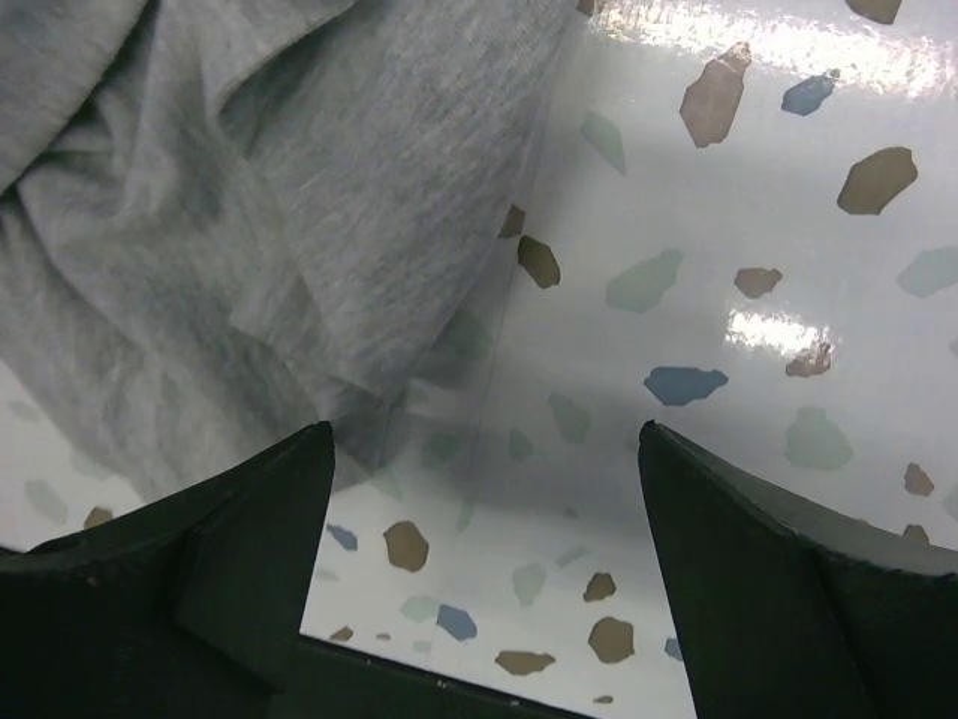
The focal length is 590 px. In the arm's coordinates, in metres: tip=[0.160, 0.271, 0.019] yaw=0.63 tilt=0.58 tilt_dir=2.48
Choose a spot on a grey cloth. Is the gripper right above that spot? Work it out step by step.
Grey cloth: pixel (255, 201)
Where the gripper would land: (494, 419)
Error right in the picture ≈ -0.061 m
Error up in the picture ≈ 0.058 m
Picture right, in the arm's axes = (cos(yaw), sin(yaw)) = (cos(0.63), sin(0.63)) = (0.808, 0.589)
Picture up, in the arm's axes = (-sin(yaw), cos(yaw)) = (-0.589, 0.808)
Move = error right × picture right + error up × picture up = -0.061 × (0.808, 0.589) + 0.058 × (-0.589, 0.808) = (-0.083, 0.011) m
New position = tip + move = (0.160, 0.271) + (-0.083, 0.011) = (0.077, 0.282) m
Length of the move = √((-0.083)² + 0.011²) = 0.084 m
Lined up (within 0.02 m)? 0.084 ≥ 0.02, so no
